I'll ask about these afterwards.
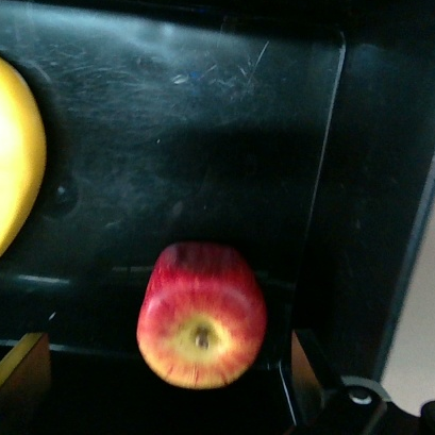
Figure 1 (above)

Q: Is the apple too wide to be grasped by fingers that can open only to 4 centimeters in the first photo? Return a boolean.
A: True
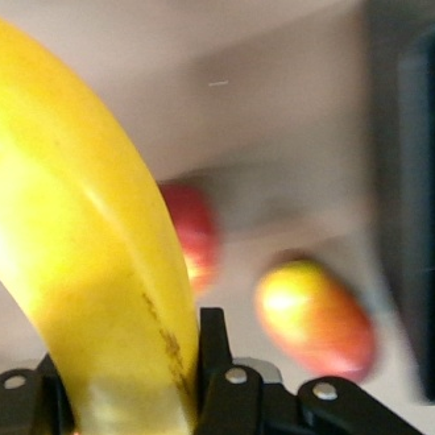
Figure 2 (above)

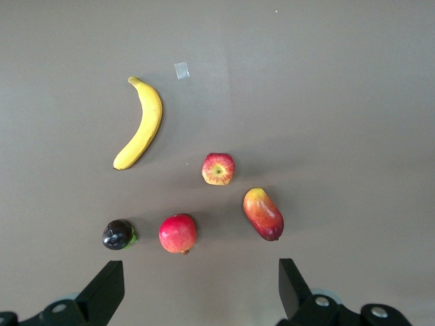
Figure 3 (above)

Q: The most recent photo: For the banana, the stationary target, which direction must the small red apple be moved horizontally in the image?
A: Left.
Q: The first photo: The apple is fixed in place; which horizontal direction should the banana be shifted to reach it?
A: Right.
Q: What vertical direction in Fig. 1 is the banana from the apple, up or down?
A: Up.
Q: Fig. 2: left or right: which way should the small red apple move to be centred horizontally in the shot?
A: Left.
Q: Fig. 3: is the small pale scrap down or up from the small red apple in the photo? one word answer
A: Up.
